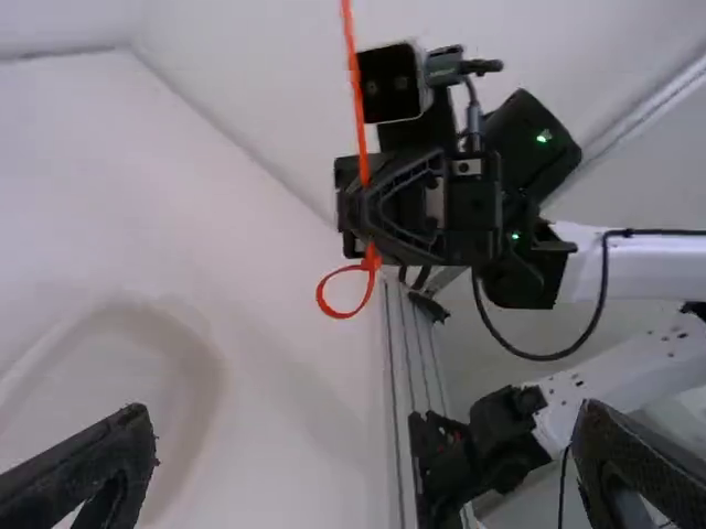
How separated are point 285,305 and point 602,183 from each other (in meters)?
0.701

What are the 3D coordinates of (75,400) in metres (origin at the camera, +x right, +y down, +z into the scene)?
(-0.221, 0.102, 0.329)

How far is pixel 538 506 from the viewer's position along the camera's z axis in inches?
54.44

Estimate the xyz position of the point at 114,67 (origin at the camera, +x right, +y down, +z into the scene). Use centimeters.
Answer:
(-42.1, -34.1, 72.1)

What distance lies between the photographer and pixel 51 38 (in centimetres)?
60.7

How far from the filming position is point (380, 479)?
20.89 inches

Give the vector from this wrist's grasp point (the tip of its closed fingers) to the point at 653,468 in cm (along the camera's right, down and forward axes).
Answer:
(4.7, -0.2, -2.6)

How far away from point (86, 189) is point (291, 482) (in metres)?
0.397

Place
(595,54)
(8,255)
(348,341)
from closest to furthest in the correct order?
(8,255) → (348,341) → (595,54)

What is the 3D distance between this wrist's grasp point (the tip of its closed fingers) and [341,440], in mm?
467

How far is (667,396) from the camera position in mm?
422

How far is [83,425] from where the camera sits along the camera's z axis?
321 mm

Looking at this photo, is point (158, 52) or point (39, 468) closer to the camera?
point (39, 468)

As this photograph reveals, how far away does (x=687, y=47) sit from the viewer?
2.568 ft

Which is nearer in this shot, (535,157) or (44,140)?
(535,157)

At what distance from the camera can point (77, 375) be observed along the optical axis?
0.342 m

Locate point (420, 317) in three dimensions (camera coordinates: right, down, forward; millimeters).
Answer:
(122, 103, 903)

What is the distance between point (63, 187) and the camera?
46.6cm

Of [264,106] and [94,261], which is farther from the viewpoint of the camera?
[264,106]

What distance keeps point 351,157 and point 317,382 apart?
374 mm

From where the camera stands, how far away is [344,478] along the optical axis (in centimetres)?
48.9

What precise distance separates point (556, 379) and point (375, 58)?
389mm

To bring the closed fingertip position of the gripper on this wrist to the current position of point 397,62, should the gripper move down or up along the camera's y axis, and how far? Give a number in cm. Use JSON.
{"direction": "up", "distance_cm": 15.1}

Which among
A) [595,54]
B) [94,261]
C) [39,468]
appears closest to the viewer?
[39,468]

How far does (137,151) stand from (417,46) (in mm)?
517

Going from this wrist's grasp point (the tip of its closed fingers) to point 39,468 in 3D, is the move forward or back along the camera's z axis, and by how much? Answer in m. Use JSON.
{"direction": "back", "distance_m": 0.030}

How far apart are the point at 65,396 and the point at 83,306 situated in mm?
70
